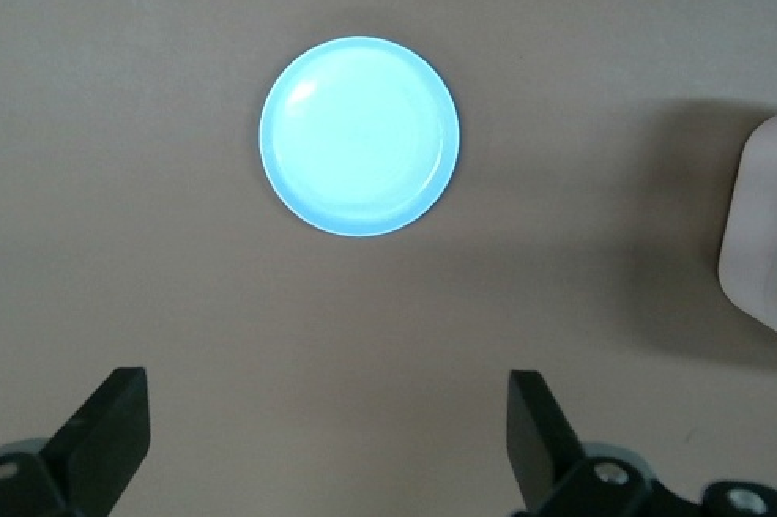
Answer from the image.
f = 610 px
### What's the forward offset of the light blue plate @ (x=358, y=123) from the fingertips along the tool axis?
About 425 mm.

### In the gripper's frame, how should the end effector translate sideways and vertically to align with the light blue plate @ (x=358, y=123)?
Right 3 mm / up 73 mm.

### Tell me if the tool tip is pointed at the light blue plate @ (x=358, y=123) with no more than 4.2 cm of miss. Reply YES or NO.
NO

